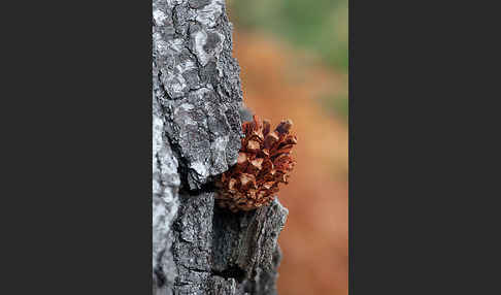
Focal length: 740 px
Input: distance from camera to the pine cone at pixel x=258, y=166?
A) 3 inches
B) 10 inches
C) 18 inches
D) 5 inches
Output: C)
